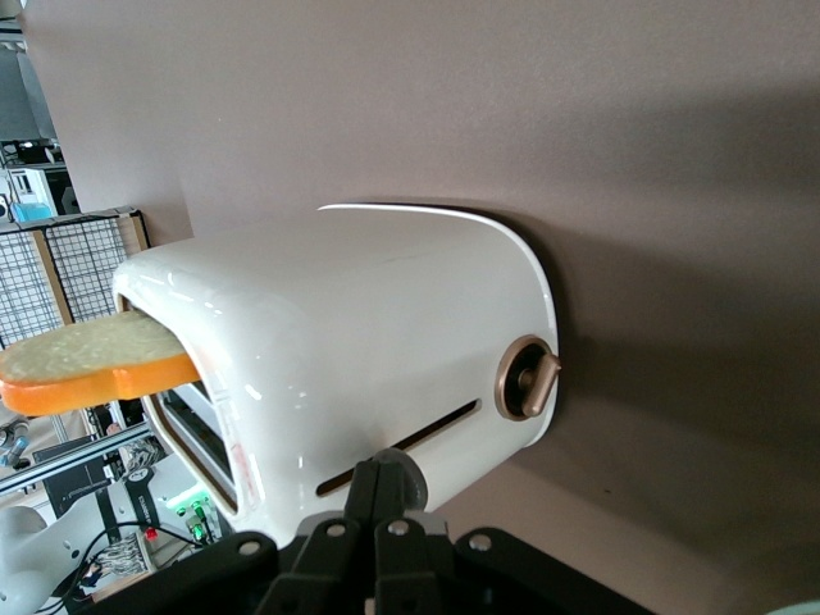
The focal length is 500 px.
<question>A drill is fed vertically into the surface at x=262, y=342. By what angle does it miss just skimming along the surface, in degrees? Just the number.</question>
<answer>25</answer>
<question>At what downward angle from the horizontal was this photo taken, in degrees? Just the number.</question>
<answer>37</answer>
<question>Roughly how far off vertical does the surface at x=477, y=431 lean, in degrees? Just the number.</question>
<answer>2</answer>
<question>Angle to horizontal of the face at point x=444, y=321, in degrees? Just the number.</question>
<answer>89</answer>
